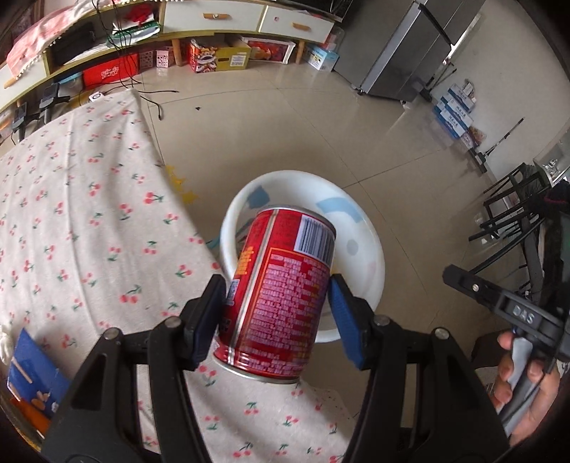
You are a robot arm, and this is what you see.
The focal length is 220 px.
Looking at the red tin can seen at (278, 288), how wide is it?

About 44mm, judging by the image.

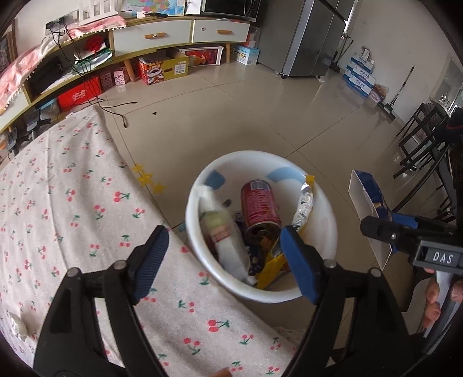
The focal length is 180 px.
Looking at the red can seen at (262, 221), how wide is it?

About 45mm, judging by the image.

